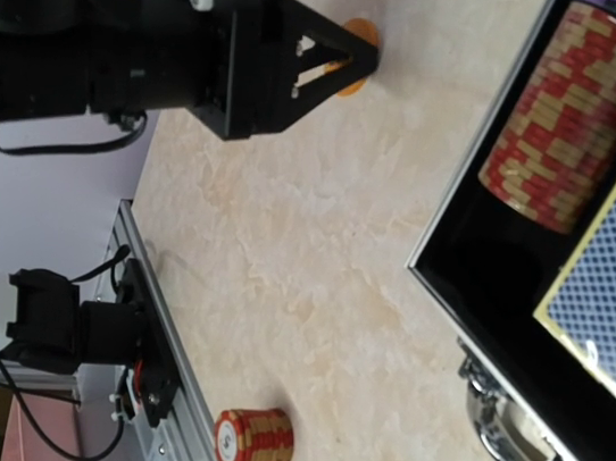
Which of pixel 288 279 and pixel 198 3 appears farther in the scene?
pixel 288 279

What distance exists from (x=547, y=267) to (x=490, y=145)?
0.049m

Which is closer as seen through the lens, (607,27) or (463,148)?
(607,27)

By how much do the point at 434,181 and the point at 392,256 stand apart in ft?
0.146

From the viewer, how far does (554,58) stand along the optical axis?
0.172 m

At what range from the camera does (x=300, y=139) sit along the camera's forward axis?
0.381 meters

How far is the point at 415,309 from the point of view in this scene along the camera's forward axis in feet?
0.894

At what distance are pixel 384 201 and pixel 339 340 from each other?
0.265 ft

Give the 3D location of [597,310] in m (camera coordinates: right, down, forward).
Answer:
(0.090, 0.025, 0.169)

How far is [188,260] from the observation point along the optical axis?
519mm

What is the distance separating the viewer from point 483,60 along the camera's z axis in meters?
0.254

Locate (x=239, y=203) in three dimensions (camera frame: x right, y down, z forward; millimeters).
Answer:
(-53, -21, 444)

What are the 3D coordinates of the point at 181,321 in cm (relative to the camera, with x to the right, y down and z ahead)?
(-11.4, 8.3, 51.4)

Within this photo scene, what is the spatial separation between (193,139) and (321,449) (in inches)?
13.05

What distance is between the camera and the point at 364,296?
1.000ft

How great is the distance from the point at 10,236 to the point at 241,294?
17.56 inches

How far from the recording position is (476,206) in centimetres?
21.7

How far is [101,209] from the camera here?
0.738 m

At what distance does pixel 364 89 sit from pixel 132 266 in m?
0.392

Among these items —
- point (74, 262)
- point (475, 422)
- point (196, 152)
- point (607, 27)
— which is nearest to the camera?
point (607, 27)

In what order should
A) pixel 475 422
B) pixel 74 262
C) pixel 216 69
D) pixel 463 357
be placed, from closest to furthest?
pixel 475 422 → pixel 463 357 → pixel 216 69 → pixel 74 262

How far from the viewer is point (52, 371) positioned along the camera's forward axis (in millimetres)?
507
